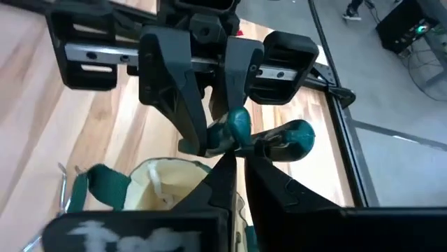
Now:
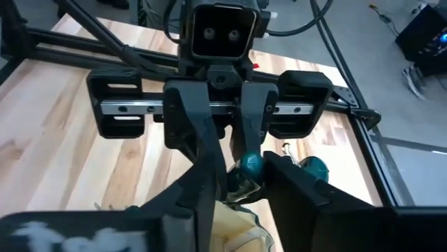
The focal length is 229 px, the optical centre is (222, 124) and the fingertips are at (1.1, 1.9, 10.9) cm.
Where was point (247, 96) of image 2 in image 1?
[232, 52]
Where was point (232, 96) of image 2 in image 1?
[215, 53]
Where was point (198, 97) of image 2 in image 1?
[178, 47]
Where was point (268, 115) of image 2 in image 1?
[252, 76]
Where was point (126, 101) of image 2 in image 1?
[96, 47]
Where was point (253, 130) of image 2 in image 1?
[236, 88]
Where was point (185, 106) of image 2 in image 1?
[164, 55]
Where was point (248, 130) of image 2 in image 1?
[232, 88]
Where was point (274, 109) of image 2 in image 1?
[257, 71]
